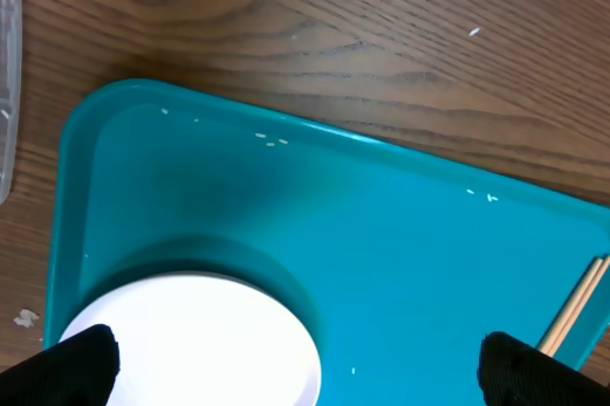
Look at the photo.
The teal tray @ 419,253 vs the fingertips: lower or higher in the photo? higher
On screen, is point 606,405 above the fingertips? no
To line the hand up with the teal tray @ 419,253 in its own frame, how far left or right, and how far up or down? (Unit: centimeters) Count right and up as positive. (8.8, -7.6)
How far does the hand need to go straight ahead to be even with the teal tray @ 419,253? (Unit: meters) 0.164
